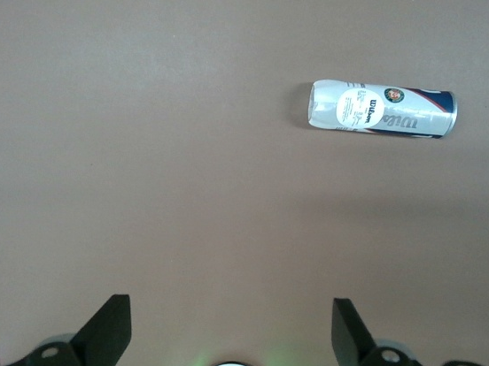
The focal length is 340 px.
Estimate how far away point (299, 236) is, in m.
0.642
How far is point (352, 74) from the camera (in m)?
0.569
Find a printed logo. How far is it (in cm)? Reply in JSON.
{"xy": [395, 95], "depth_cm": 50.8}
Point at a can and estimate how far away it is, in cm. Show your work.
Pixel: (344, 106)
Edges: (309, 102), (456, 116)
Apparent size = √((456 − 309)² + (116 − 102)²) = 148 px
Actual size ≈ 22.3 cm
Depth = focal length × actual size ÷ apparent size = 340 × 22.3 ÷ 148 = 51.2 cm
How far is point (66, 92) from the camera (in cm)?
59.6
